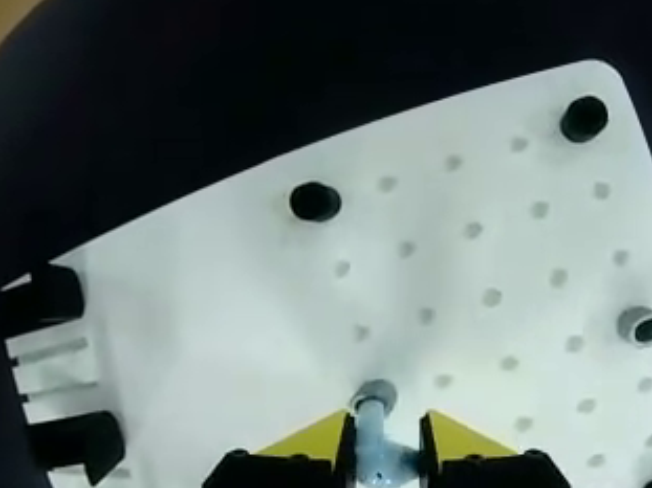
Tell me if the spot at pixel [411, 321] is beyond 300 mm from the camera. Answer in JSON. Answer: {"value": false}
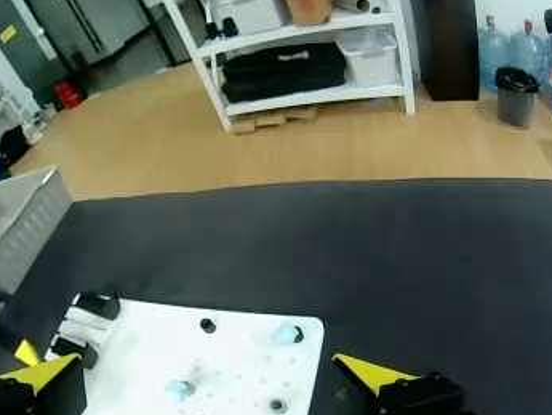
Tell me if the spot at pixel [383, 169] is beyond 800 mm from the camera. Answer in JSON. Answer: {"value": true}
